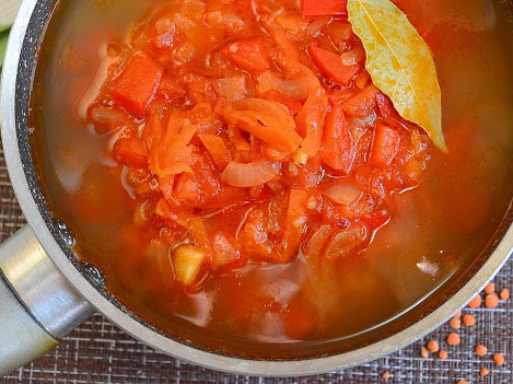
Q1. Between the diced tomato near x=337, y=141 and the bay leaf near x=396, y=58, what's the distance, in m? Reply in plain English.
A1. The distance from the diced tomato near x=337, y=141 to the bay leaf near x=396, y=58 is 0.034 metres.

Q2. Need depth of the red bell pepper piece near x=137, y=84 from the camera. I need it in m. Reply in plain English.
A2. The red bell pepper piece near x=137, y=84 has a depth from the camera of 0.361 metres.

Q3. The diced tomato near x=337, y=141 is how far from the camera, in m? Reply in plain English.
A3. The camera depth at the diced tomato near x=337, y=141 is 0.356 metres.

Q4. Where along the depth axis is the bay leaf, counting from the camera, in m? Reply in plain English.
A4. The bay leaf is at a depth of 0.360 metres.

